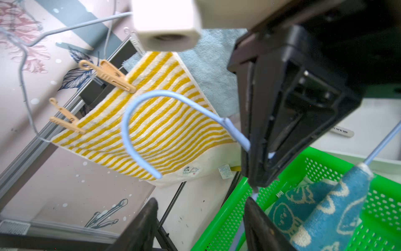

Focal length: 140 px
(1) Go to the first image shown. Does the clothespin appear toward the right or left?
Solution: left
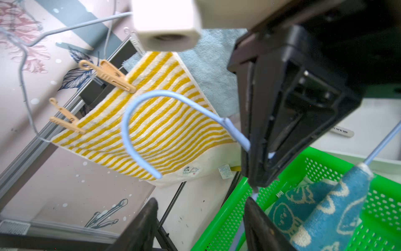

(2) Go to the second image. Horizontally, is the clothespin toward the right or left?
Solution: left
